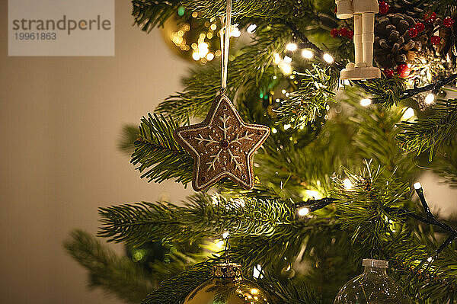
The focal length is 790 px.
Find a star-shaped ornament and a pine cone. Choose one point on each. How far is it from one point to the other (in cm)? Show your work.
Star-shaped ornament: at (222, 145), depth: about 68.8 cm
Pine cone: at (394, 40), depth: about 73.1 cm
Difference in the image plane: about 18.6 cm
Depth difference = 73.1 - 68.8 = 4.3 cm
Total distance = sqrt(difference in the image plane^2 + depth difference^2) = sqrt(18.6^2 + 4.3^2) = 19.1 cm
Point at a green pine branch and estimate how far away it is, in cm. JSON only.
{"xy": [191, 219], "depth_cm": 70.3}
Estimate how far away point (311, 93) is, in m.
0.70
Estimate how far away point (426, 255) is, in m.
0.68
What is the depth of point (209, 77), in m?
0.77
